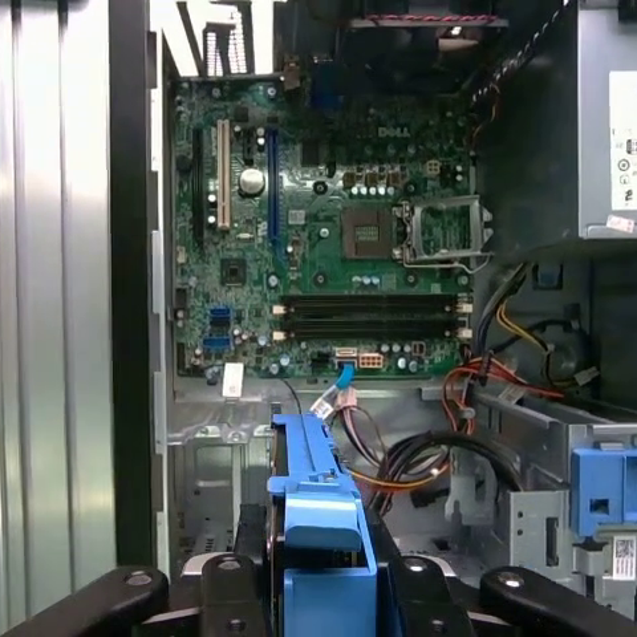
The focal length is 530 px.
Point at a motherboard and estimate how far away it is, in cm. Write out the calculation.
Position in the image: (328, 224)
Opposite edges: (327, 109), (327, 374)
Apparent size = 374 - 109 = 265 px
Real size: about 21.8 cm
Depth = focal length * real size / apparent size = 530 * 21.8 / 265 = 43.6 cm
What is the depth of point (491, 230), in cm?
40.5
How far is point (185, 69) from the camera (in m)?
0.414
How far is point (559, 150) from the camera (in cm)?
31.3
